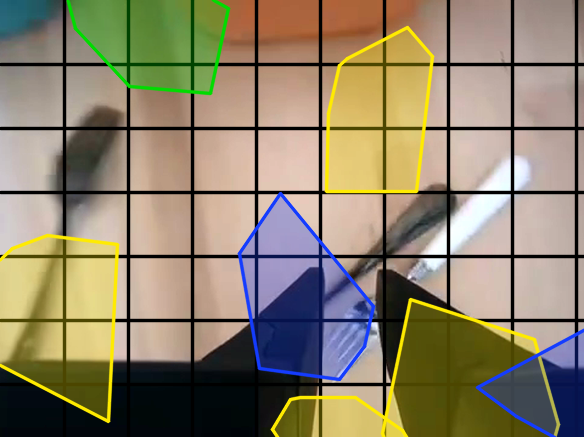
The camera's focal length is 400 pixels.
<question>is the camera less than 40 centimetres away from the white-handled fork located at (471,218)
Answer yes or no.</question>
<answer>yes</answer>
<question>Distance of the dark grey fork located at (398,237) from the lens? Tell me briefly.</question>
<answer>I'd say 23.0 centimetres.</answer>
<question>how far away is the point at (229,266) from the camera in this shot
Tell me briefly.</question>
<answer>24.3 centimetres.</answer>
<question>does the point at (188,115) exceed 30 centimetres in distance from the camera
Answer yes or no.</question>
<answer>no</answer>
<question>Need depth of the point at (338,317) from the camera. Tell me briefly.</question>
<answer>Maybe 23.2 centimetres.</answer>
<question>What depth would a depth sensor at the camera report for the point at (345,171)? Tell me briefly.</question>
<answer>23.7 centimetres.</answer>
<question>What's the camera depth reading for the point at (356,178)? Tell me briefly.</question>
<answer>It's about 23.6 centimetres away.</answer>
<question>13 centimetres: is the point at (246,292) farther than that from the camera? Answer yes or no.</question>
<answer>yes</answer>
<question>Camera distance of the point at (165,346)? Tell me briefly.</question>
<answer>Estimated at 24.5 centimetres.</answer>
